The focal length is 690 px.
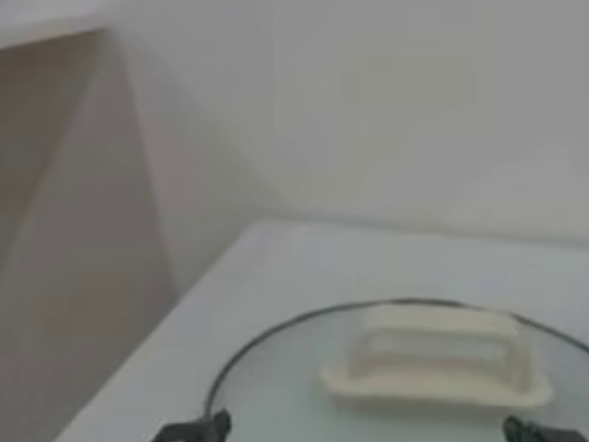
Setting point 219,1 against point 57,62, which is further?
point 57,62

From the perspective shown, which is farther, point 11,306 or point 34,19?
point 11,306

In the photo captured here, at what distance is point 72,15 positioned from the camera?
27.19 inches

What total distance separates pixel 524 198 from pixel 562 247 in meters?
0.06

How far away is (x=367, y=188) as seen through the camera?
0.71 m

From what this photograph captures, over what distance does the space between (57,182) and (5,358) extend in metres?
0.28

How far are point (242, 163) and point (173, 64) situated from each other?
12.2 cm

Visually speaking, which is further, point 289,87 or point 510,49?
point 289,87

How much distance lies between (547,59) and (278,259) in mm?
307

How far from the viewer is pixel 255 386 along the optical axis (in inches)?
18.09

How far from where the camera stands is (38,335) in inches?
35.65

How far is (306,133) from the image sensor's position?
0.71 metres

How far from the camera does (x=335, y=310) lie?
547 mm

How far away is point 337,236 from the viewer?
2.268 ft

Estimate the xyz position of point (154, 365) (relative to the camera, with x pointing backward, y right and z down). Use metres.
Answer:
(-0.489, -0.097, 0.101)

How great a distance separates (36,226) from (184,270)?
190 mm

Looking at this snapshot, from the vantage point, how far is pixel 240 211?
2.504 ft

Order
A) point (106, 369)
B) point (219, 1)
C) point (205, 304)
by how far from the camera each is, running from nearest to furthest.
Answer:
point (205, 304)
point (219, 1)
point (106, 369)

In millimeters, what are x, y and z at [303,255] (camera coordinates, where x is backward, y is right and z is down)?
(-651, 10, 33)

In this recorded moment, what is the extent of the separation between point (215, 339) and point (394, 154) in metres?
0.28

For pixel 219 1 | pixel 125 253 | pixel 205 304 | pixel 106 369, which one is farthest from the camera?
pixel 106 369

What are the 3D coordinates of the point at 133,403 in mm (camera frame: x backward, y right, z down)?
(-451, -103, 118)

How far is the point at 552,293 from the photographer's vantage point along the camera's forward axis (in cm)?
56.9
